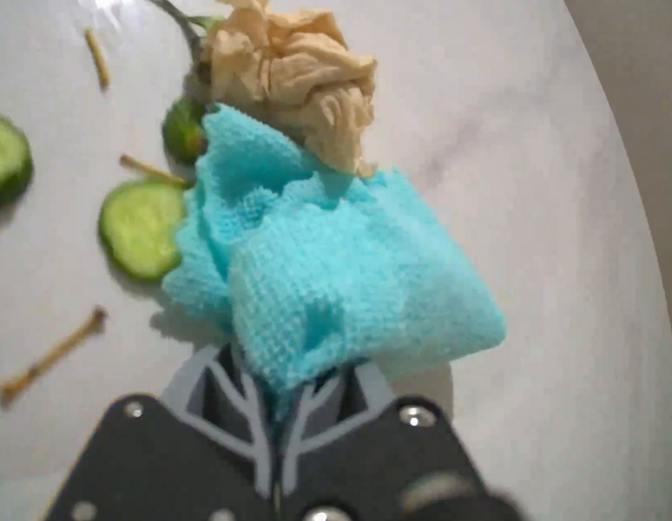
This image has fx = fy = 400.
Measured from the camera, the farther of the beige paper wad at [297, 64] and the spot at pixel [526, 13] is the spot at pixel [526, 13].
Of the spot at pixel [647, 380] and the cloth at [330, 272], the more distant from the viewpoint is the spot at pixel [647, 380].
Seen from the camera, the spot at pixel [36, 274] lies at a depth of 8.1 cm.
